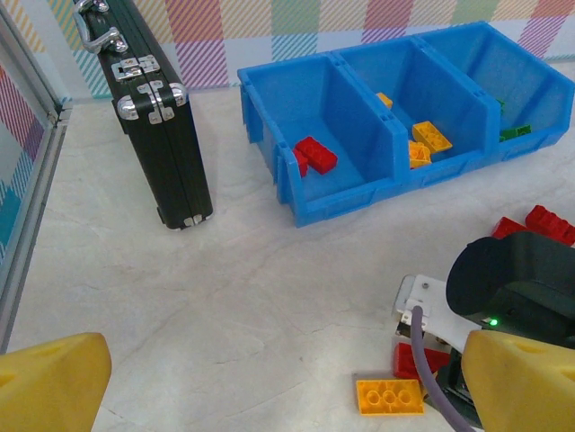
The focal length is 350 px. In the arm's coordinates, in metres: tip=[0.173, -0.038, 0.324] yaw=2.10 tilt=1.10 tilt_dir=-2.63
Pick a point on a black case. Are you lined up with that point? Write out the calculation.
Black case: pixel (150, 103)
Where the gripper would land if lowered vertically: below the image
Error right in the image ~ -0.114 m
Error up in the image ~ 0.244 m
Image right, in the arm's axes = (cos(yaw), sin(yaw)) = (cos(2.10), sin(2.10)) = (-0.505, 0.863)
Image up, in the arm's axes = (-sin(yaw), cos(yaw)) = (-0.863, -0.505)
Move = error right * image right + error up * image up = -0.114 * (-0.505, 0.863) + 0.244 * (-0.863, -0.505) = (-0.153, -0.222) m
New position = tip + move = (0.173, -0.038) + (-0.153, -0.222) = (0.020, -0.260) m
Length of the move = sqrt((-0.153)**2 + (-0.222)**2) = 0.270 m
Lined up (within 0.02 m)? 0.270 >= 0.02, so no
